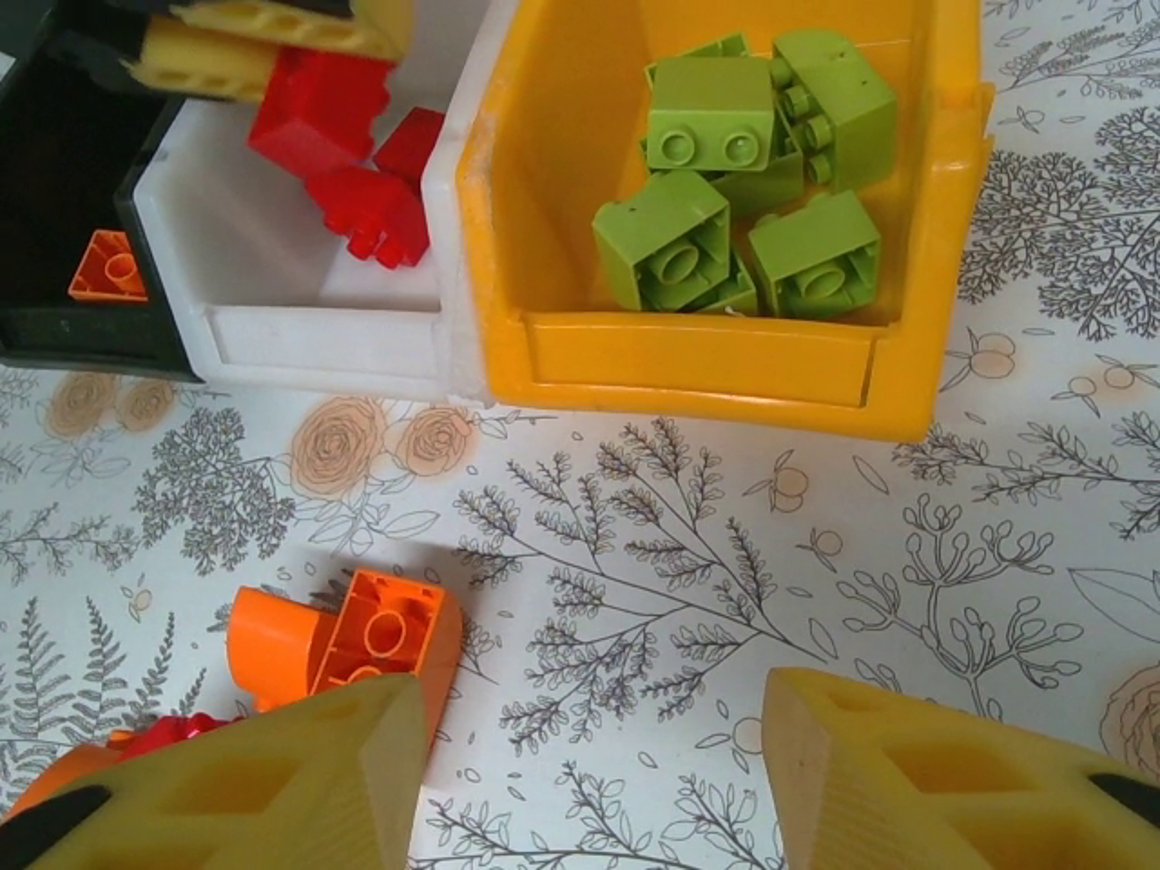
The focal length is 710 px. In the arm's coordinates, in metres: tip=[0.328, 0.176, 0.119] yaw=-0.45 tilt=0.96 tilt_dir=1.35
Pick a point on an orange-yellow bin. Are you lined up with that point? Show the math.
Orange-yellow bin: at (698, 376)
Spot straight below the gripper: (717, 751)
Gap right in the image ~ 0.009 m (measured parallel to the ground, though from here the point appears left of the landing spot)
Gap up in the image ~ 0.087 m
Image right, in the arm's axes = (cos(yaw), sin(yaw)) = (cos(-0.45), sin(-0.45)) = (0.900, -0.435)
Image up, in the arm's axes = (-sin(yaw), cos(yaw)) = (0.435, 0.900)
Move = gap right * image right + gap up * image up = 0.009 * (0.900, -0.435) + 0.087 * (0.435, 0.900) = (0.046, 0.074) m
Goal = tip + move = (0.328, 0.176) + (0.046, 0.074) = (0.374, 0.250) m
Length of the move = sqrt(0.046**2 + 0.074**2) = 0.087 m
Lined up (within 0.02 m)? 0.087 >= 0.02, so no
